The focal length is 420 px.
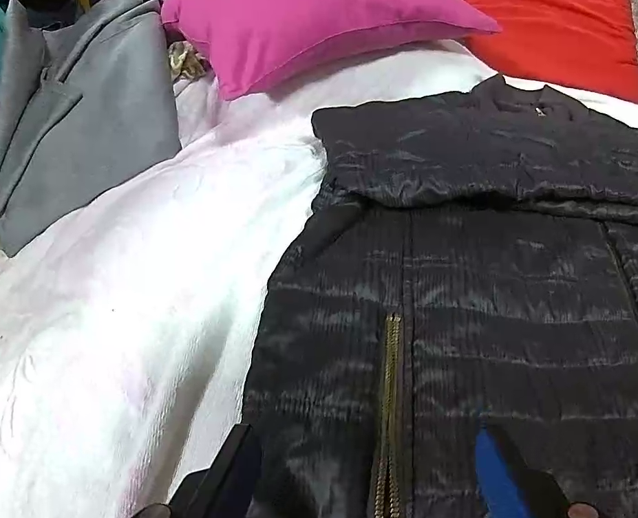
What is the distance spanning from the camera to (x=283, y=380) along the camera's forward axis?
0.717 ft

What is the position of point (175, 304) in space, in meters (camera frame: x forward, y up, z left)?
(0.296, -0.031, 0.106)

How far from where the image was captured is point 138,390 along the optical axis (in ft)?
0.810

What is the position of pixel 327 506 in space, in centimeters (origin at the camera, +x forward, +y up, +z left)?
(16.3, -10.9, -0.2)

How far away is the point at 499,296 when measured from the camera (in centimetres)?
24.7

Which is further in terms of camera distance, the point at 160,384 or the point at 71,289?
the point at 71,289

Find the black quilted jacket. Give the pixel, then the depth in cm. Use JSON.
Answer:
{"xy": [537, 333], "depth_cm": 22.3}

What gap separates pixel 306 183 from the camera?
0.379 m

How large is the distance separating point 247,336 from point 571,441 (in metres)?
0.202

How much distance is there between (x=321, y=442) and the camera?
0.623ft

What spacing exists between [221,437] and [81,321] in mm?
171

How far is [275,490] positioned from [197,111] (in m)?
0.516

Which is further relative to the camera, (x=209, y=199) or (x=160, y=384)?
(x=209, y=199)

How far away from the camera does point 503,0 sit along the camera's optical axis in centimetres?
71.5

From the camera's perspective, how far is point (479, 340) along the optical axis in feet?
0.739

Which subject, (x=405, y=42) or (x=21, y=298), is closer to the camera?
(x=21, y=298)

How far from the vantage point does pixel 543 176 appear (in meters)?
0.291

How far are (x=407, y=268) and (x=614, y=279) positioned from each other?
6.00 inches
